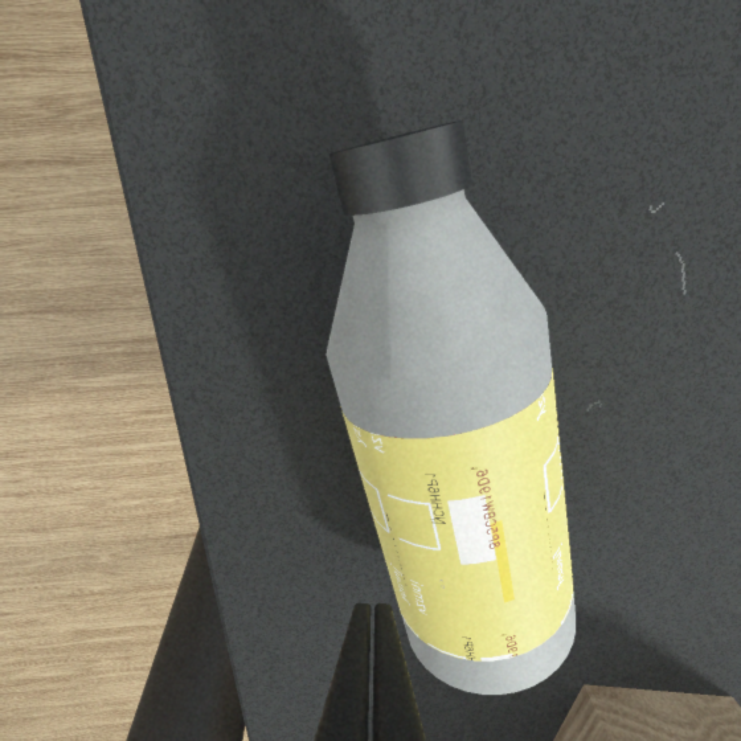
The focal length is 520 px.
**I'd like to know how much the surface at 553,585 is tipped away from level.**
roughly 37 deg

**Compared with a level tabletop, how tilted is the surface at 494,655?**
roughly 7 deg

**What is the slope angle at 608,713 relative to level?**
roughly 90 deg

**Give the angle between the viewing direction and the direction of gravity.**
roughly 24 deg

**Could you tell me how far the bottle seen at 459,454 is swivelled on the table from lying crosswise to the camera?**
roughly 77 deg

